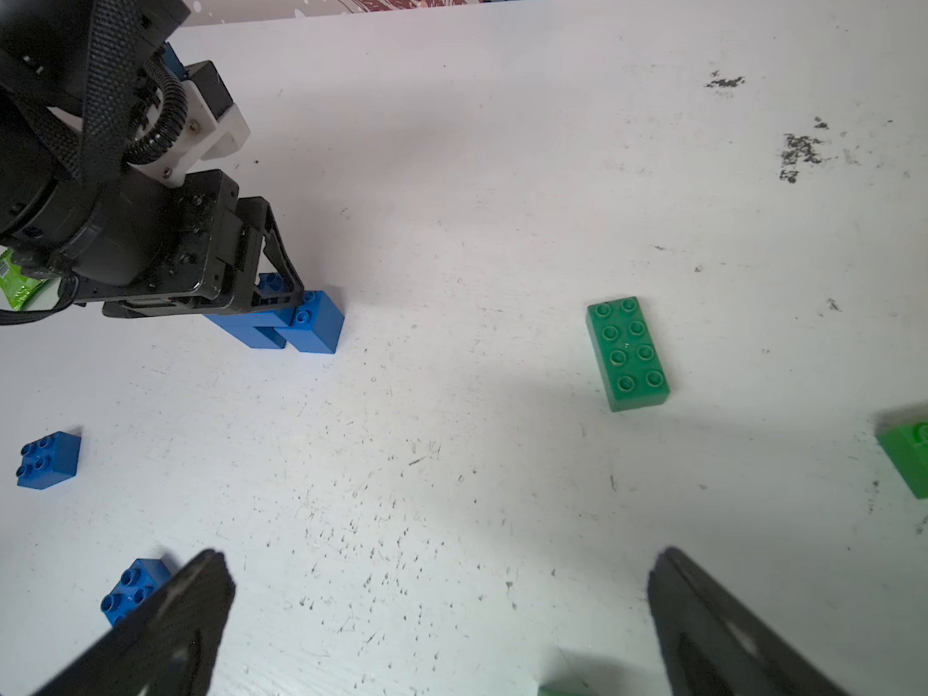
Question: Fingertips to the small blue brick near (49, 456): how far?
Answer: 15.4 inches

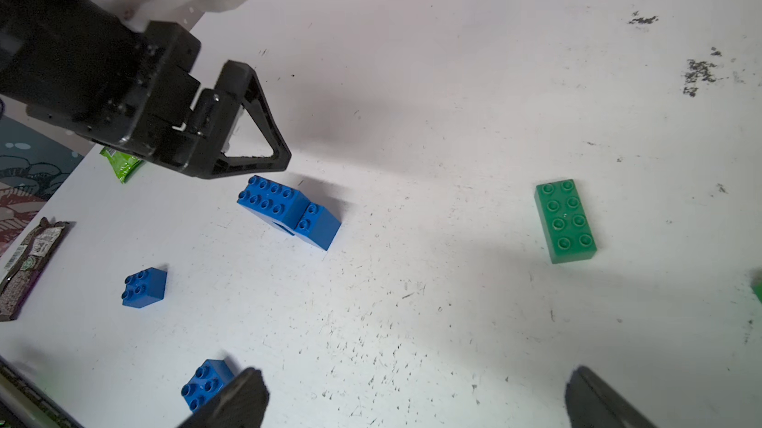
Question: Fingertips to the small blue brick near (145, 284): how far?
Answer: 15.1 inches

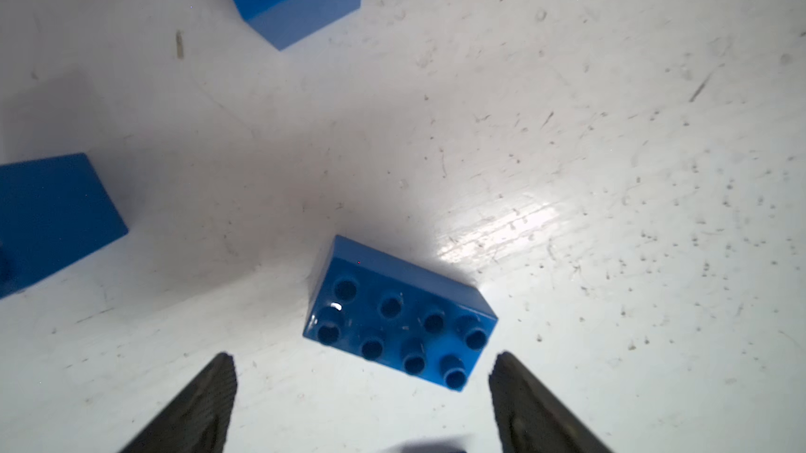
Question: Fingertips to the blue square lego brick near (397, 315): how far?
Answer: 0.8 inches

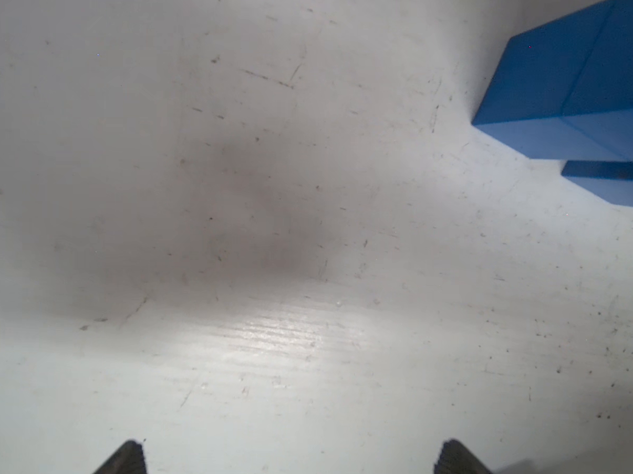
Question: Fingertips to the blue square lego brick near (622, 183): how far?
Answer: 5.7 inches

